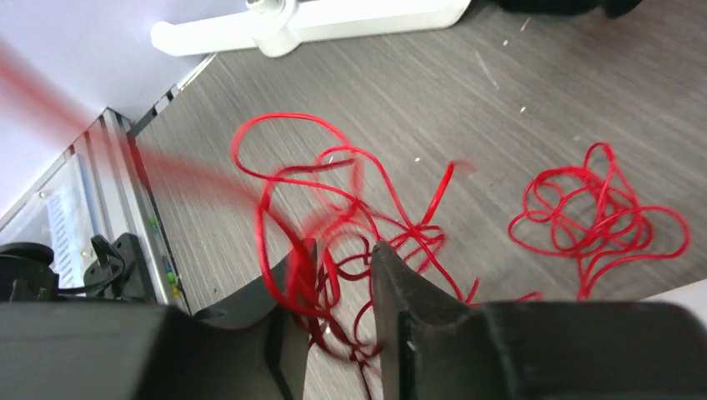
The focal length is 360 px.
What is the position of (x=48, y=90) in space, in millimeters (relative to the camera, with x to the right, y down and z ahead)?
(-355, -135, 421)

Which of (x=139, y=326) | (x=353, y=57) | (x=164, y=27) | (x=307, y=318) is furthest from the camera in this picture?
(x=164, y=27)

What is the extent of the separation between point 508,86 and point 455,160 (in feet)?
0.20

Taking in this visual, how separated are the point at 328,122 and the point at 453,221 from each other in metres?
0.13

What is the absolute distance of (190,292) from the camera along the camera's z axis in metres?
0.30

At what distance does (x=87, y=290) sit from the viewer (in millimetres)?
327

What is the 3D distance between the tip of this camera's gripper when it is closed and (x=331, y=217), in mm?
115

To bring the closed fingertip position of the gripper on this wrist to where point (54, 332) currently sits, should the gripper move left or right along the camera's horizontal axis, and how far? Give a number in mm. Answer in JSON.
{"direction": "left", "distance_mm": 23}

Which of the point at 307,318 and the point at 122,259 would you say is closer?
the point at 307,318

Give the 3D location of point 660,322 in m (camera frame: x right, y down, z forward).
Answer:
(0.029, 0.011, 0.033)

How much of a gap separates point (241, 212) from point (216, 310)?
24.0cm

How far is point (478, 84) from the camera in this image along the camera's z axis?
0.814ft

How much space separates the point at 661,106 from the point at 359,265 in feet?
0.64

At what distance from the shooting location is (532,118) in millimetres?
224

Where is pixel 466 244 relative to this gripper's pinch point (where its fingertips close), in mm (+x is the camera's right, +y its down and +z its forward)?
(74, 6, 68)

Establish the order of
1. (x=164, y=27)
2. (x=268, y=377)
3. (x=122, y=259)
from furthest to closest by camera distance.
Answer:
(x=164, y=27) > (x=122, y=259) > (x=268, y=377)

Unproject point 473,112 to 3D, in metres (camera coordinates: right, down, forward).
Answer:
(0.084, -0.063, 0.244)

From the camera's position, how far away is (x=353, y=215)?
25.6 cm

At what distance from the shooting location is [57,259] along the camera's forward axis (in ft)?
1.31

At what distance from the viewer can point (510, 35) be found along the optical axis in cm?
25.0

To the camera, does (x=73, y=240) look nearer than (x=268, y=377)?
No

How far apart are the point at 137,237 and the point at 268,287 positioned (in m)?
0.32

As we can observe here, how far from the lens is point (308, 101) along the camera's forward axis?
315 millimetres

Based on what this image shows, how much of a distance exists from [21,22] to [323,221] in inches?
15.29

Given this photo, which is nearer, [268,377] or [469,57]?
[268,377]

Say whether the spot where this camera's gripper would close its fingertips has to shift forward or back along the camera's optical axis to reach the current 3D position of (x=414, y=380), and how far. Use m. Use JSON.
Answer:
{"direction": "back", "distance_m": 0.091}

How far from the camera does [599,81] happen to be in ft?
0.70
